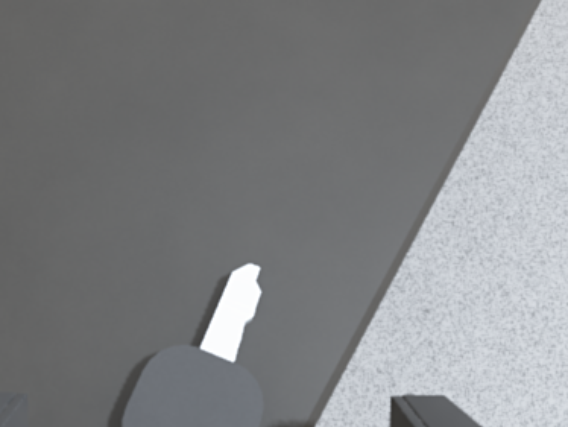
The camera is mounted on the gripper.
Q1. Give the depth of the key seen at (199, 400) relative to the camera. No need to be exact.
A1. 11 cm.

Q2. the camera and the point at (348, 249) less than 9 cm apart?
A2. No.

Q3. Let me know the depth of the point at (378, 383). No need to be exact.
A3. 99 cm.

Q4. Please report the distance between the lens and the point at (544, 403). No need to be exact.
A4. 102 cm.

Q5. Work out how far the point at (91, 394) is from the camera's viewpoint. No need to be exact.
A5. 11 cm.

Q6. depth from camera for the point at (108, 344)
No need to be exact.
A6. 12 cm.

